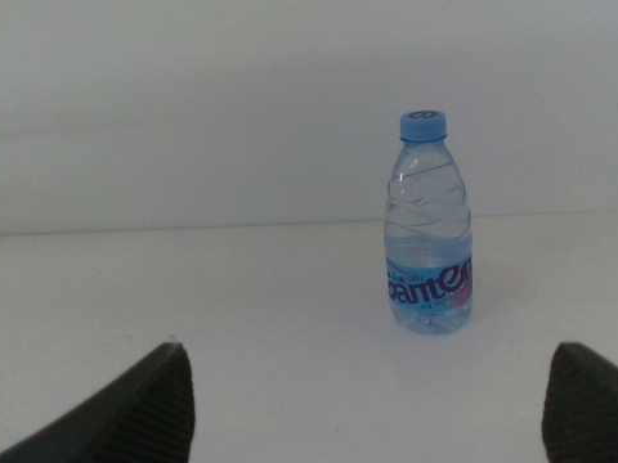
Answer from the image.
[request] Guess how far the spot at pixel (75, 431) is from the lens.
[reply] About 3.3 in
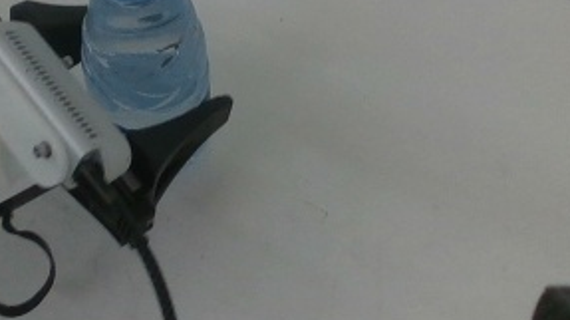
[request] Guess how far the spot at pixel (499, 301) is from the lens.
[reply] About 19.6 in
